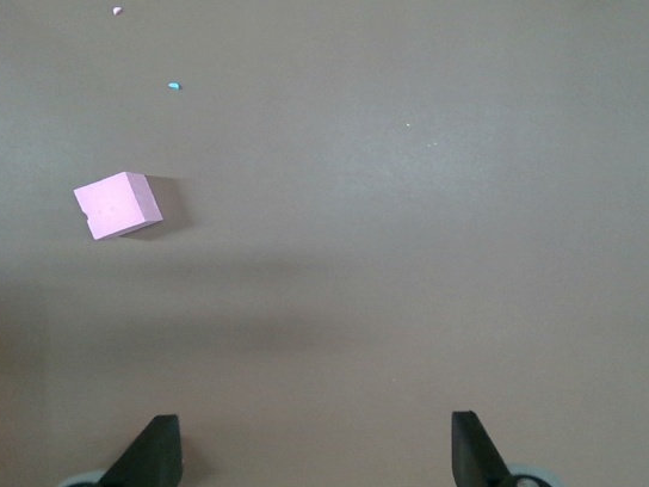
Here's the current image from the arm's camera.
Pixel (487, 337) is at a depth of 59.1 cm.
The real-world distance between pixel (353, 433) and pixel (274, 174) is approximately 35.3 cm.
Looking through the camera, pixel (549, 10) is about 55.1 cm away.
